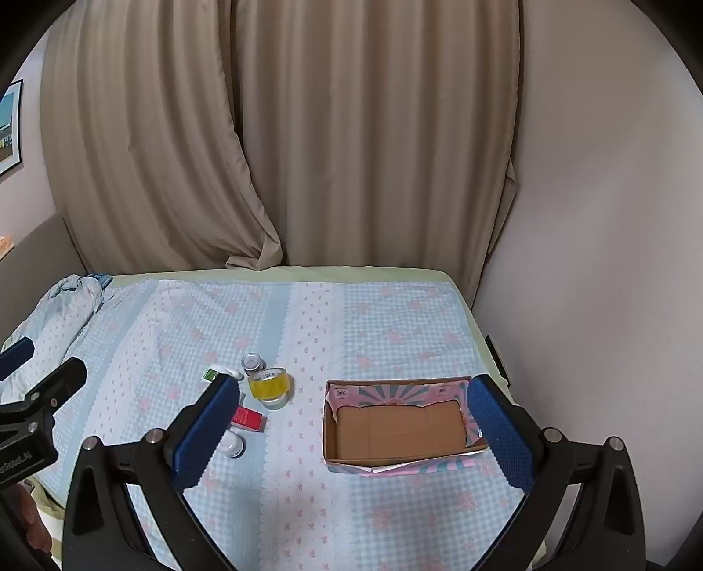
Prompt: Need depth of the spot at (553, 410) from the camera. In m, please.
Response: 0.557 meters

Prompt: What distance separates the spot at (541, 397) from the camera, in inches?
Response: 24.7 inches

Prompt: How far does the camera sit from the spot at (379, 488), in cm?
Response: 42.9 centimeters

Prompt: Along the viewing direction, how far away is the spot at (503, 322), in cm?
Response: 89.3 centimeters

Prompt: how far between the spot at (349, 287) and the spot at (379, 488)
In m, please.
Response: 0.624 meters

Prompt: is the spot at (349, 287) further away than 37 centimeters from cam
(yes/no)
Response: Yes

